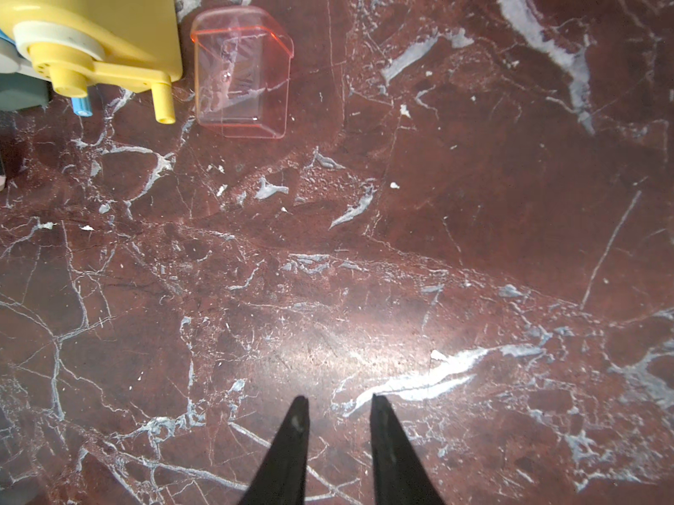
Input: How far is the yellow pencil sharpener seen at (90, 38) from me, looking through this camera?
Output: 14.8 cm
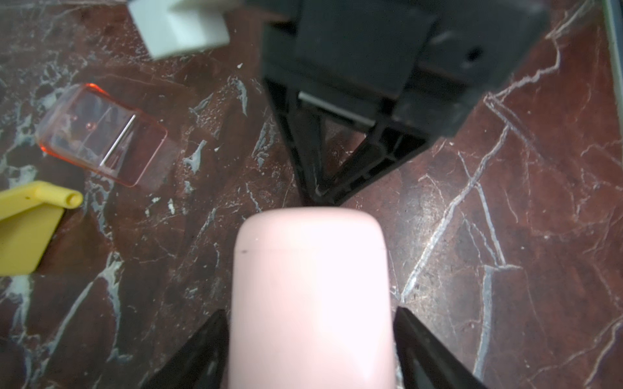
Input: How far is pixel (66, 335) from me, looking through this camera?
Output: 14.2 cm
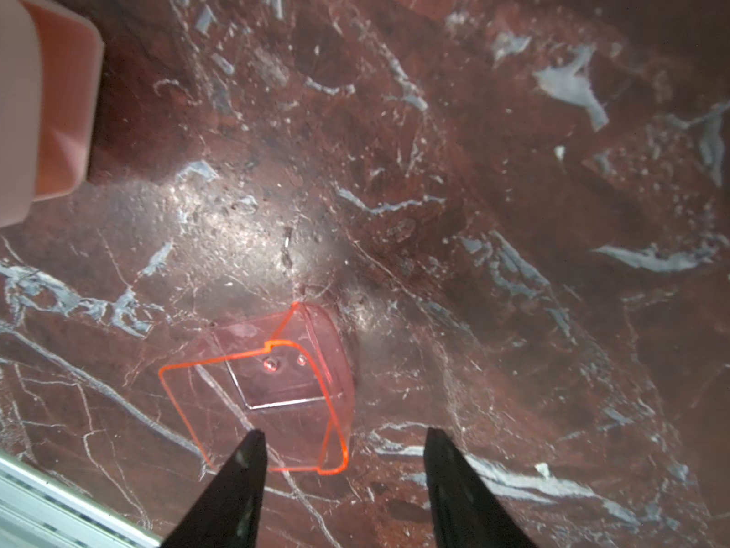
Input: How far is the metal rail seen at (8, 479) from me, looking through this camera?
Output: 18.3 cm
